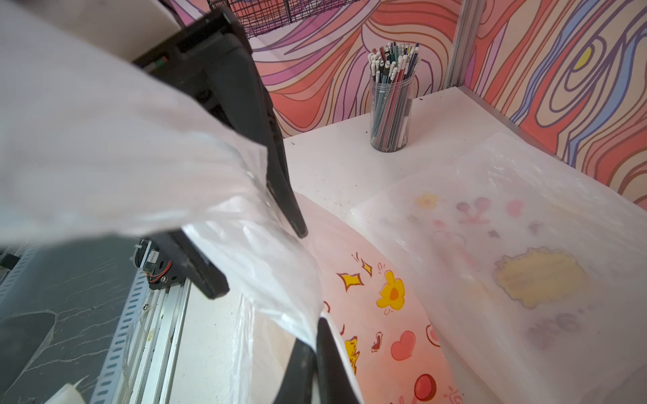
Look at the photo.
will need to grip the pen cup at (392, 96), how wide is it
7.8 centimetres

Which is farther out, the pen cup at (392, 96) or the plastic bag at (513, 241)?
the pen cup

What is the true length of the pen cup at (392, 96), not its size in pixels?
14.0 centimetres

